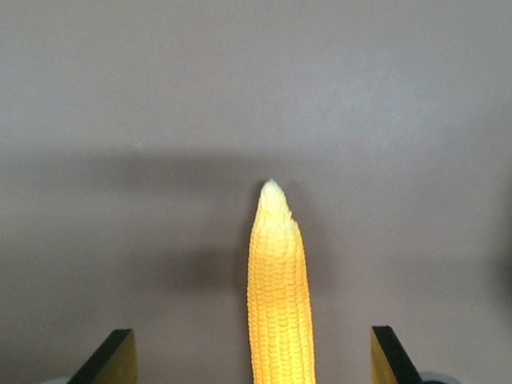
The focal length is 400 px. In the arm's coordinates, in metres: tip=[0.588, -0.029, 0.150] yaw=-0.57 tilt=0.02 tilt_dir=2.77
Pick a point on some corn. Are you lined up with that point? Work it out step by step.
Corn: pixel (279, 297)
Going straight down, the gripper lands at: (265, 259)
Offset right in the picture ≈ 0.009 m
Offset up in the picture ≈ -0.025 m
Picture right, in the arm's axes = (cos(yaw), sin(yaw)) = (cos(-0.57), sin(-0.57)) = (0.842, -0.540)
Picture up, in the arm's axes = (-sin(yaw), cos(yaw)) = (0.540, 0.842)
Move = offset right × picture right + offset up × picture up = 0.009 × (0.842, -0.540) + (-0.025) × (0.540, 0.842) = (-0.006, -0.026) m
New position = tip + move = (0.588, -0.029) + (-0.006, -0.026) = (0.582, -0.055) m
Length of the move = √((-0.006)² + (-0.026)²) = 0.027 m
Lined up (within 0.02 m)? 0.027 ≥ 0.02, so no
